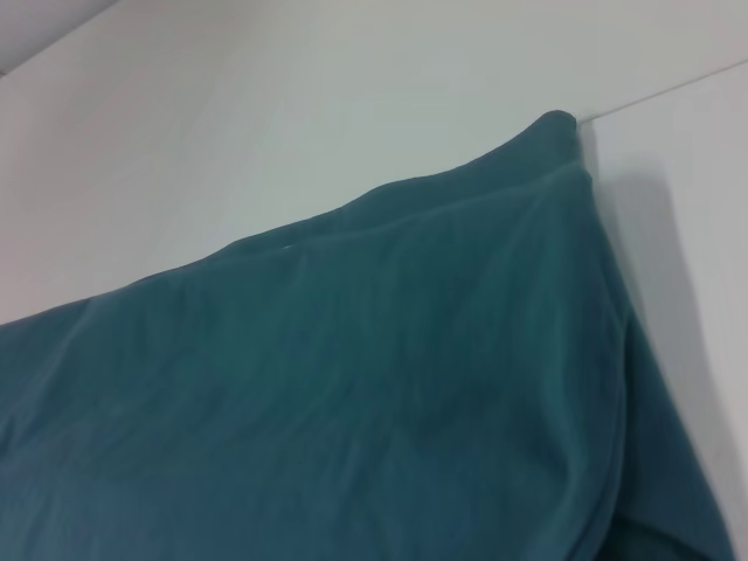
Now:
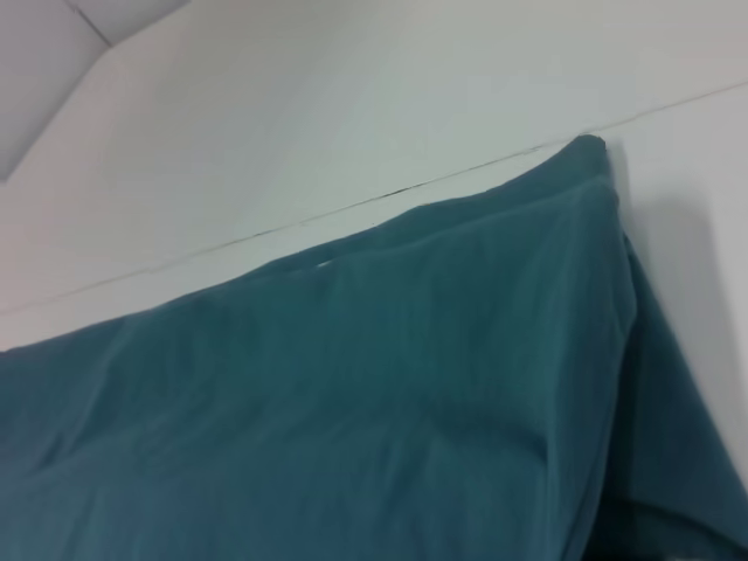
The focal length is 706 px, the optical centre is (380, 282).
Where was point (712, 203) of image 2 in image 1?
[635, 225]
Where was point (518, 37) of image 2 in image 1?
[426, 53]
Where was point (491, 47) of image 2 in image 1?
[399, 64]
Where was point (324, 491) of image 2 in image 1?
out of view
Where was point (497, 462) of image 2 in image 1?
[440, 527]
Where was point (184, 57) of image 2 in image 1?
[80, 83]
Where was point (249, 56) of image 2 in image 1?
[149, 80]
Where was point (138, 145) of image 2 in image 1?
[36, 182]
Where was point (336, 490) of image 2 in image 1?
out of view
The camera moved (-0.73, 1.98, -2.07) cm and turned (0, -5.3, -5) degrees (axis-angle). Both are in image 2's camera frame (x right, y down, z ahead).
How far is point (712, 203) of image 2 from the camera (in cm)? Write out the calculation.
Same point in image 1: (635, 225)
Lens distortion: small
With the camera's turn undone = (635, 225) rotated by (0, 5.3, 5) degrees = (716, 249)
Parallax in y = 249 - 203 = 46 px
Pixels from centre = 249 - 282 = -33 px
Depth = (focal length * move down - pixels from centre * move ahead) / parallax = (706 * 1.98 - (-33) * (-2.07)) / 46 = (1397.88 - 68.31) / 46 = 1329.57 / 46 = 28.9 cm
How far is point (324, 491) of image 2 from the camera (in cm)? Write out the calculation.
Same point in image 1: out of view, so can't triangulate
Estimated depth: about 29.5 cm
